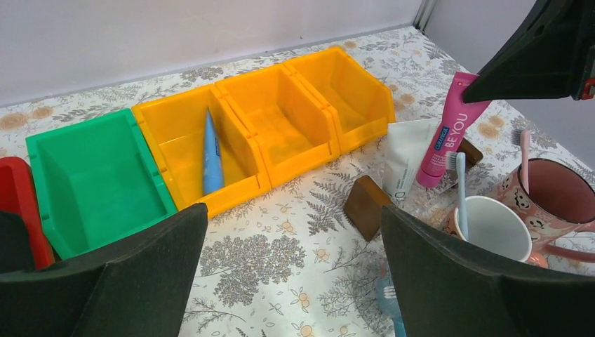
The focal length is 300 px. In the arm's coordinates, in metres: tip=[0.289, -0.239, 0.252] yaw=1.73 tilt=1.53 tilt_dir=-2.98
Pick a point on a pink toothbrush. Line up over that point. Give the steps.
Pink toothbrush: pixel (523, 140)
Where the gripper would land: (274, 320)
Offset right in the image ≈ 0.260 m
Offset up in the image ≈ 0.155 m
Image right, in the arm's axes = (cos(yaw), sin(yaw)) = (cos(1.73), sin(1.73)) = (-0.159, 0.987)
Image up, in the arm's axes = (-sin(yaw), cos(yaw)) = (-0.987, -0.159)
Move = offset right × image right + offset up × image up = 0.260 × (-0.159, 0.987) + 0.155 × (-0.987, -0.159) = (-0.194, 0.232) m
Goal = tip + move = (0.289, -0.239) + (-0.194, 0.232) = (0.095, -0.007) m
Distance to move = √((-0.194)² + 0.232²) = 0.302 m
Lined up to begin with (within 0.02 m)? 0.302 ≥ 0.02, so no
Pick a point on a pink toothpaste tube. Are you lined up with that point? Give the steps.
Pink toothpaste tube: pixel (462, 114)
Where the gripper would land: (274, 320)
Offset right in the image ≈ 0.178 m
Offset up in the image ≈ 0.163 m
Image right, in the arm's axes = (cos(yaw), sin(yaw)) = (cos(1.73), sin(1.73)) = (-0.159, 0.987)
Image up, in the arm's axes = (-sin(yaw), cos(yaw)) = (-0.987, -0.159)
Move = offset right × image right + offset up × image up = 0.178 × (-0.159, 0.987) + 0.163 × (-0.987, -0.159) = (-0.189, 0.150) m
Goal = tip + move = (0.289, -0.239) + (-0.189, 0.150) = (0.100, -0.089) m
Distance to move = √((-0.189)² + 0.150²) = 0.241 m
Lined up (within 0.02 m)? 0.241 ≥ 0.02, so no
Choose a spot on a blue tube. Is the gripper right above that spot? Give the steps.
Blue tube: pixel (213, 182)
Where the gripper would land: (274, 320)
Offset right in the image ≈ -0.092 m
Offset up in the image ≈ 0.161 m
Image right, in the arm's axes = (cos(yaw), sin(yaw)) = (cos(1.73), sin(1.73)) = (-0.159, 0.987)
Image up, in the arm's axes = (-sin(yaw), cos(yaw)) = (-0.987, -0.159)
Move = offset right × image right + offset up × image up = -0.092 × (-0.159, 0.987) + 0.161 × (-0.987, -0.159) = (-0.144, -0.116) m
Goal = tip + move = (0.289, -0.239) + (-0.144, -0.116) = (0.145, -0.355) m
Distance to move = √((-0.144)² + (-0.116)²) = 0.185 m
Lined up (within 0.02 m)? 0.185 ≥ 0.02, so no
